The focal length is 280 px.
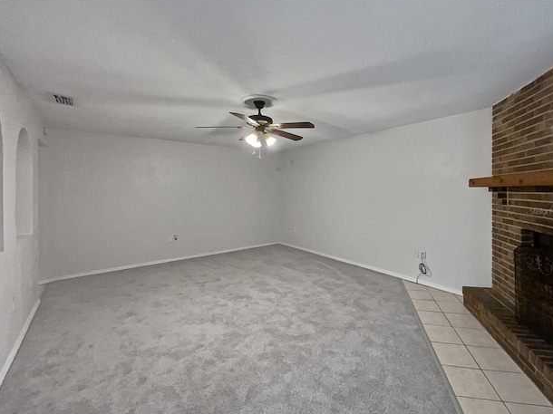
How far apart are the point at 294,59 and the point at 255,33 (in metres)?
0.39

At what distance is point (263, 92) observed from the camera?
2.63m

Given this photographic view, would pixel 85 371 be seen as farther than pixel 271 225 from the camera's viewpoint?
No

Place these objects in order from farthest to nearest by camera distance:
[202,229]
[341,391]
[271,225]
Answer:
[271,225]
[202,229]
[341,391]

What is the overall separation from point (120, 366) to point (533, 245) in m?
3.51

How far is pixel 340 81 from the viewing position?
239 centimetres

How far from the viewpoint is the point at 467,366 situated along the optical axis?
2073mm

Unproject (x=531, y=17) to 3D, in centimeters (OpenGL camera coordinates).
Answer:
(138, 103, -153)

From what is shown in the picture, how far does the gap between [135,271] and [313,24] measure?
430cm

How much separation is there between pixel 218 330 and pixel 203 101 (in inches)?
89.2

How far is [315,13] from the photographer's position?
1.48 meters

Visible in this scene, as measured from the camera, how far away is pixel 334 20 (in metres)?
1.54

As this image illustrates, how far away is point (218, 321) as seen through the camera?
2768mm

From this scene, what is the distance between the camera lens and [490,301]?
2750 millimetres

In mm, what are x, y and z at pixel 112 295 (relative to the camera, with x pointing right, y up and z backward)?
(-2040, -1108, -3410)

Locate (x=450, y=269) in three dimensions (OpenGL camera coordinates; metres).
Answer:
(2.19, -0.79, -3.50)

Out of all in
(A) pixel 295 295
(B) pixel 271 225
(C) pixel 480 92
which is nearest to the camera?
(C) pixel 480 92

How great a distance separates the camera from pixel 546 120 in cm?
232

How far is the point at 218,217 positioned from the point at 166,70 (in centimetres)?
373

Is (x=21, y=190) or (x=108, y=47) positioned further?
(x=21, y=190)

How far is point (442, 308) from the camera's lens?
3028mm

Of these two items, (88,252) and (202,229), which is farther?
(202,229)

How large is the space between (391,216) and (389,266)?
762mm
